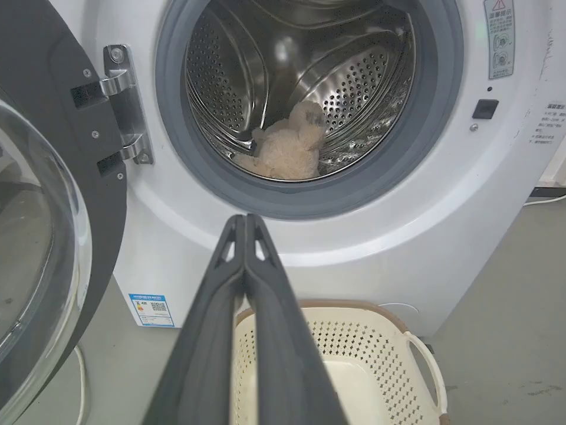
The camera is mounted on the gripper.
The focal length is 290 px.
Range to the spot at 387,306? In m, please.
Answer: 0.539 metres.
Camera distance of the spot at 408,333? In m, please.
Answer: 0.476 metres.
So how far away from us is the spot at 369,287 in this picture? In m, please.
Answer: 0.503 metres.
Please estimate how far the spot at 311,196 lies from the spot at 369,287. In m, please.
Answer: 0.191 metres.
